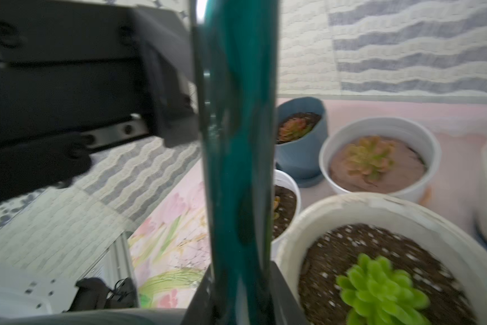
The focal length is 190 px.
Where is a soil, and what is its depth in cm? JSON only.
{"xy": [333, 253], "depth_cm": 21.4}
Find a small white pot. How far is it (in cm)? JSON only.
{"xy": [400, 129], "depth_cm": 26.2}
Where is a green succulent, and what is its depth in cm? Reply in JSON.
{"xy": [380, 293], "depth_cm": 15.9}
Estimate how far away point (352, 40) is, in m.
0.44
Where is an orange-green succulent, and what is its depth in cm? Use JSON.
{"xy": [368, 161], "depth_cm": 25.4}
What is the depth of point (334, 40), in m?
0.47
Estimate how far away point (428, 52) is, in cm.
36.7
